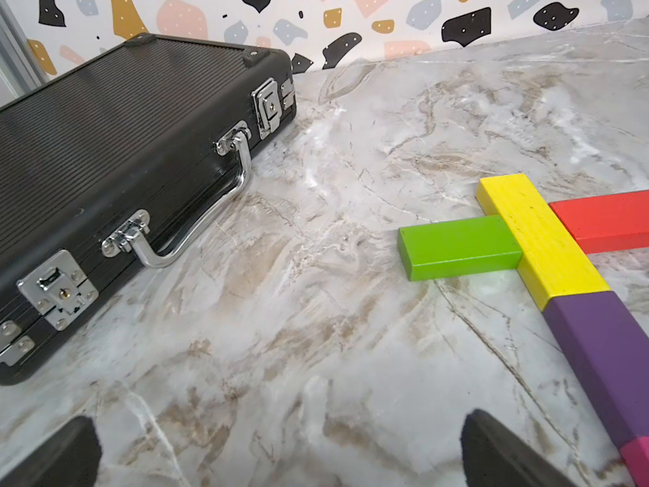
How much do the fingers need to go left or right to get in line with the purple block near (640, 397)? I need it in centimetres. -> 14.3 centimetres right
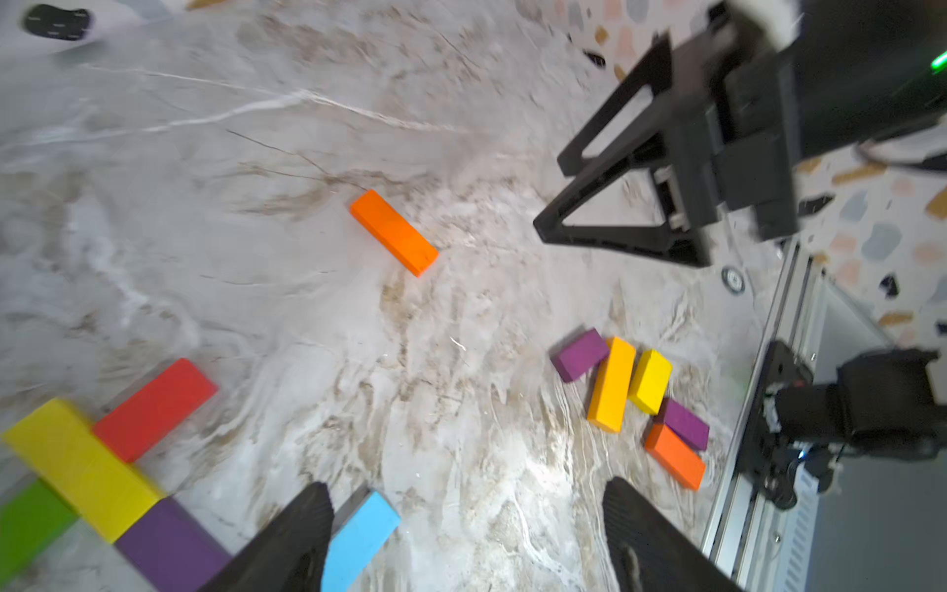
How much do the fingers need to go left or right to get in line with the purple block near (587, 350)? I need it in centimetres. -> 12.4 centimetres right
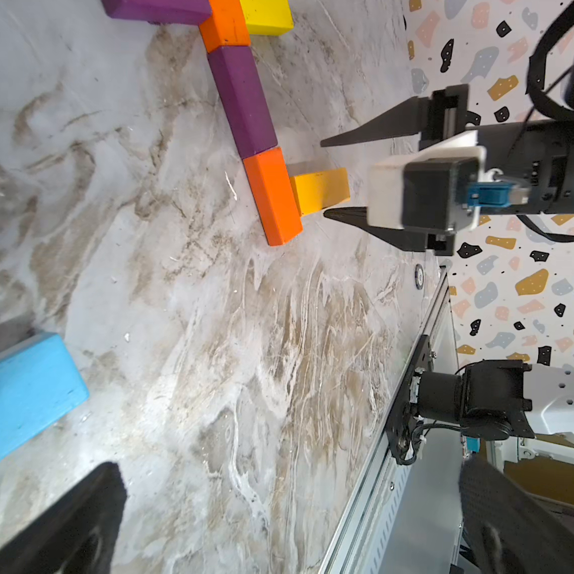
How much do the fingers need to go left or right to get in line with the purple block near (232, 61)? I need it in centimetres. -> 3.6 centimetres left
